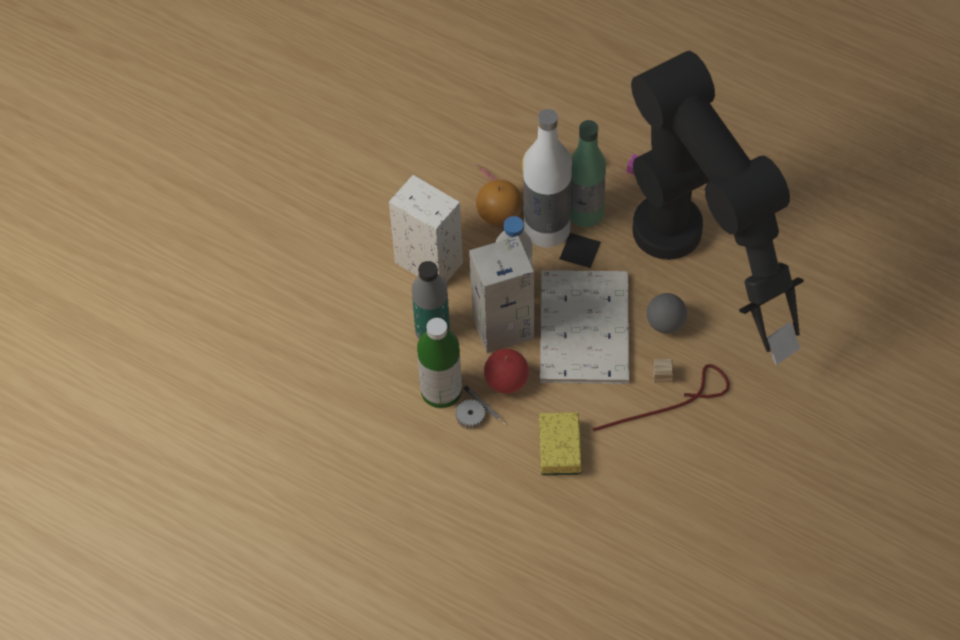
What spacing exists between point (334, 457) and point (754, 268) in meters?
0.704

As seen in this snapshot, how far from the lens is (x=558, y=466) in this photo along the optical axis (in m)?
3.293

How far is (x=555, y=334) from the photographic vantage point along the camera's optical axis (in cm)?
343.7

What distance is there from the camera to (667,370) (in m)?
3.379

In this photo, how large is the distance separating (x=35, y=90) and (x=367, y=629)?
3.847 ft

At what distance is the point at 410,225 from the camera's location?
3.397 metres

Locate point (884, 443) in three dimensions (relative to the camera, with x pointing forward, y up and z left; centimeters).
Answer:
(333.5, -19.0, -62.1)

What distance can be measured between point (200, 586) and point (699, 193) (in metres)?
1.050

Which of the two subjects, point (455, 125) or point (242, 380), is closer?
point (242, 380)

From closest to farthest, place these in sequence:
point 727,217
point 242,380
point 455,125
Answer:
point 727,217, point 242,380, point 455,125

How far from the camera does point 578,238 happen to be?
3.545 meters

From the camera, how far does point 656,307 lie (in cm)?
340.5

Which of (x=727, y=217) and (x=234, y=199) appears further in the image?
(x=234, y=199)

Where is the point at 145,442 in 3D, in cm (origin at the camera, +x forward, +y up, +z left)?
(336.4, -19.0, 51.8)

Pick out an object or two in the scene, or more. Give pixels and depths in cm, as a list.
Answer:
- tile (783, 343): 333.0 cm

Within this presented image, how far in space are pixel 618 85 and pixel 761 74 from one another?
9.69 inches

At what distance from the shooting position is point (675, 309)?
3.400 metres

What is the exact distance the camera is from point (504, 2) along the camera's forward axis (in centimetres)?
381.4
